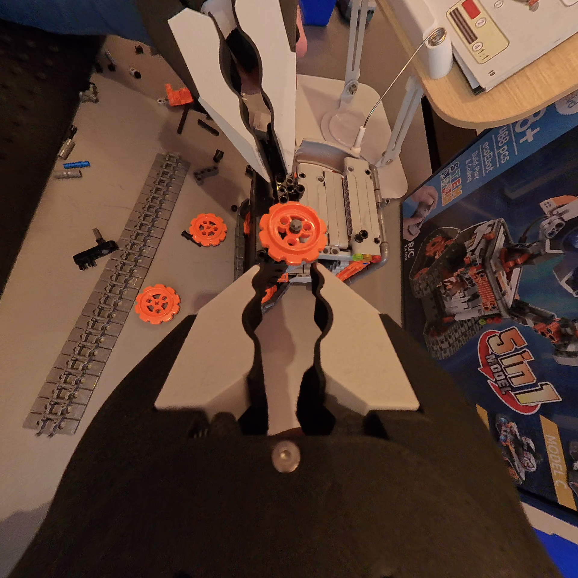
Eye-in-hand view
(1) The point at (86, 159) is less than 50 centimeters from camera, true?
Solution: Yes
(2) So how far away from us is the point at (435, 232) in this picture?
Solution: The z-distance from the camera to the point at (435, 232) is 28.3 centimeters.
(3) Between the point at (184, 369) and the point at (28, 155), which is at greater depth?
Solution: Out of the point at (184, 369) and the point at (28, 155), the one further from the camera is the point at (28, 155).
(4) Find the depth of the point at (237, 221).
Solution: In this image, the depth of the point at (237, 221) is roughly 27.3 centimeters.
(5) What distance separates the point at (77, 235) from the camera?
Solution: The point at (77, 235) sits 25.0 centimeters from the camera.
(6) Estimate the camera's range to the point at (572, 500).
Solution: The point at (572, 500) is at a depth of 14.1 centimeters.
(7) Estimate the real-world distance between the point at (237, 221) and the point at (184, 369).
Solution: The 3D distance between the point at (237, 221) and the point at (184, 369) comes to 22.6 centimeters.
